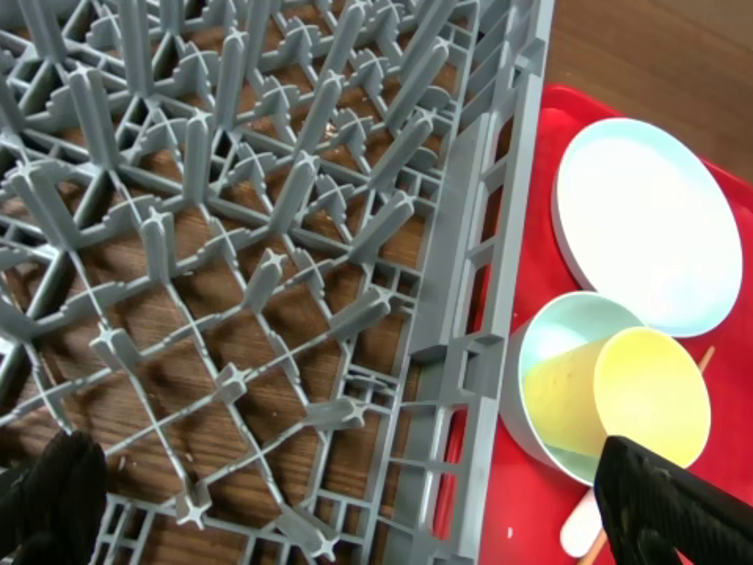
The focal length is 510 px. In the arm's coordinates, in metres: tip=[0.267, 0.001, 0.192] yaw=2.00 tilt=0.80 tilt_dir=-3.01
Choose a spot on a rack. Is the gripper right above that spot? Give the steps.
Rack: pixel (162, 236)
Going straight down, the gripper lands at: (240, 449)
Error right in the picture ~ -0.047 m
Error up in the picture ~ 0.087 m
Picture right, in the arm's axes = (cos(yaw), sin(yaw)) = (cos(2.00), sin(2.00)) = (-0.416, 0.909)
Picture up, in the arm's axes = (-sin(yaw), cos(yaw)) = (-0.909, -0.416)
Move = error right * picture right + error up * picture up = -0.047 * (-0.416, 0.909) + 0.087 * (-0.909, -0.416) = (-0.060, -0.079) m
Goal = tip + move = (0.267, 0.001) + (-0.060, -0.079) = (0.207, -0.078) m
Distance to move = sqrt((-0.060)**2 + (-0.079)**2) = 0.099 m
Lined up (within 0.02 m)? 0.099 >= 0.02, so no
